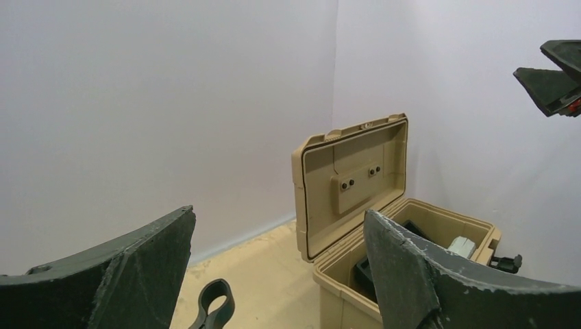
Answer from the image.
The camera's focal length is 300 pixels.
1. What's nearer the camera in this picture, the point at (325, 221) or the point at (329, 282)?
The point at (329, 282)
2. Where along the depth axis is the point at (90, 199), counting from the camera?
64.4 centimeters
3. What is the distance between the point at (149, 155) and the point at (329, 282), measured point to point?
50.7 centimeters
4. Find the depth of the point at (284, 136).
98.3 centimeters
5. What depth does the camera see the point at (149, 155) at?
70.4 centimeters
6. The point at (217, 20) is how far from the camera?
73.0 centimeters
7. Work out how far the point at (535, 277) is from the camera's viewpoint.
74.0 centimeters
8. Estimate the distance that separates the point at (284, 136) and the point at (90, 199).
56.6 centimeters
